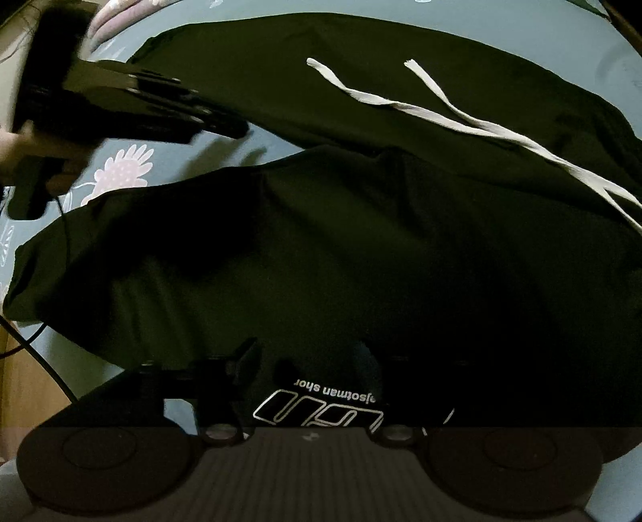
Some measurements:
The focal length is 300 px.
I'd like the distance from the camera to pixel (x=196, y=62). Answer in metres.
0.365m
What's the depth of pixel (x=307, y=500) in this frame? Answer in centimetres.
3.8cm
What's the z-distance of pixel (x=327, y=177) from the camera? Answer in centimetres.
22.2cm
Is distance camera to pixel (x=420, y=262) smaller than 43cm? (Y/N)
Y
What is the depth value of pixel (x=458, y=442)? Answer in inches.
1.9in
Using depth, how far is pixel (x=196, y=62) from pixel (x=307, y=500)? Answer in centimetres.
52.9cm
